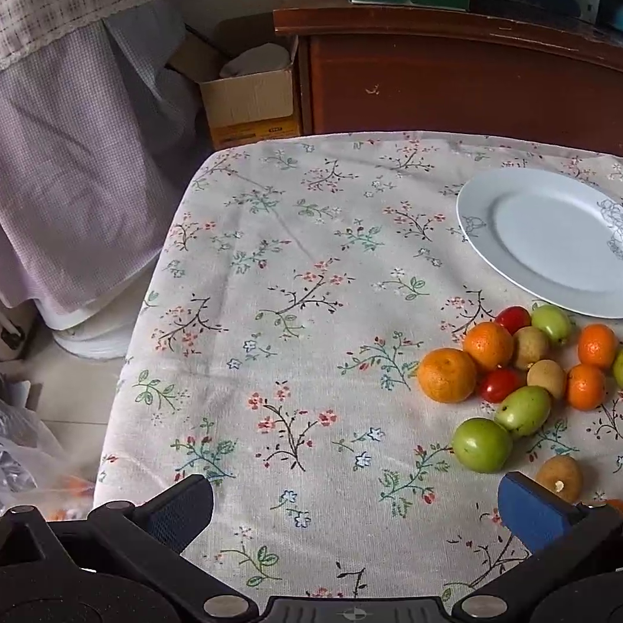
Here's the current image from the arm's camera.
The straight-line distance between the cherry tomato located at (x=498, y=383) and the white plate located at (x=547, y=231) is 19.2 centimetres.
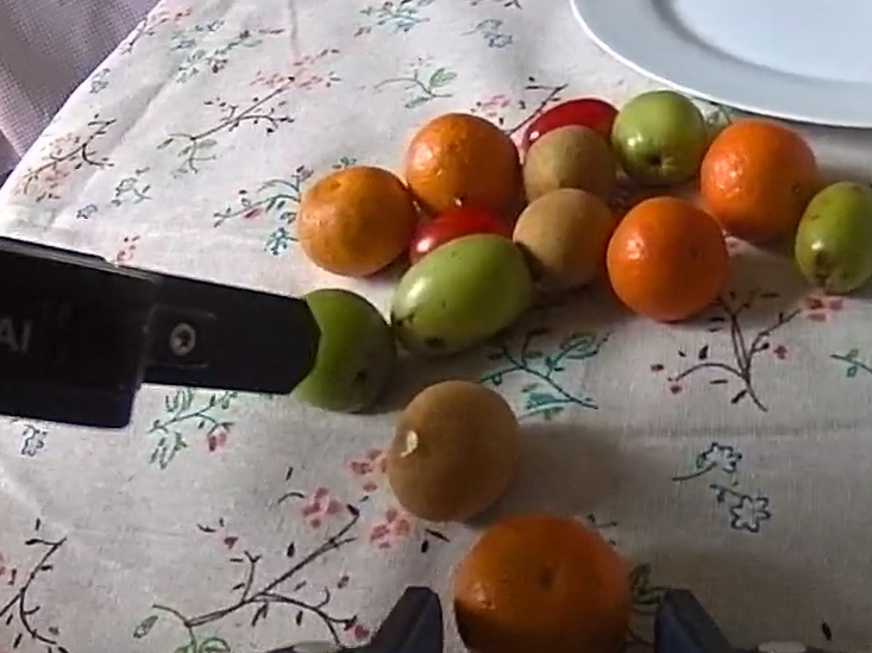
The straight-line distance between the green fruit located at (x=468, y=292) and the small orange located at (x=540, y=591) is 8.3 centimetres.
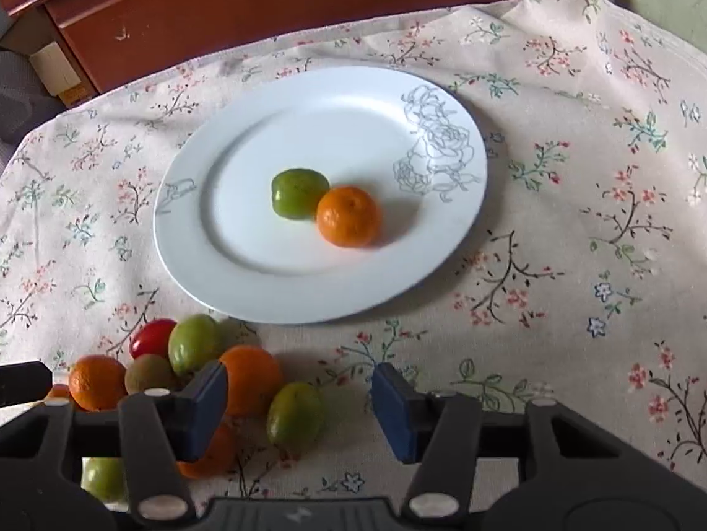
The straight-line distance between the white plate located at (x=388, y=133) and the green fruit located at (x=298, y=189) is 8.2 centimetres.
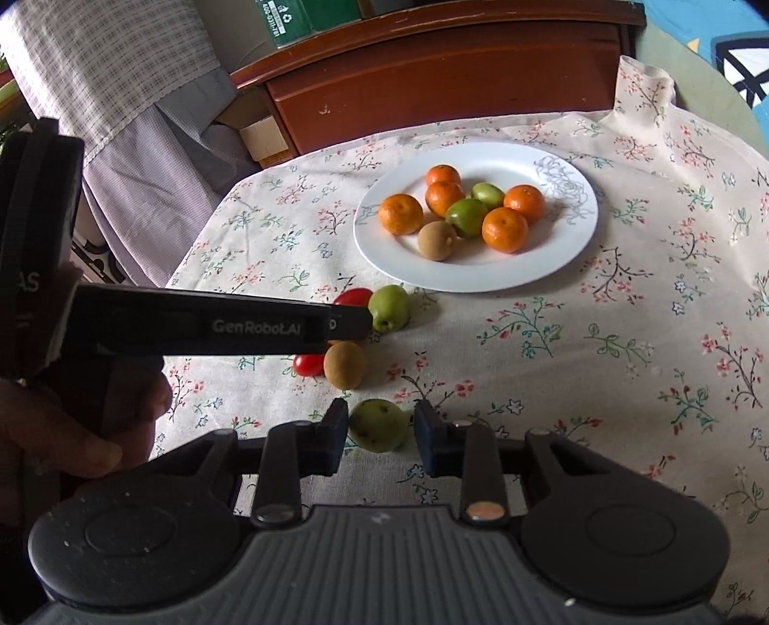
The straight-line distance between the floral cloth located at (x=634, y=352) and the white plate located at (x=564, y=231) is 10.5 centimetres.
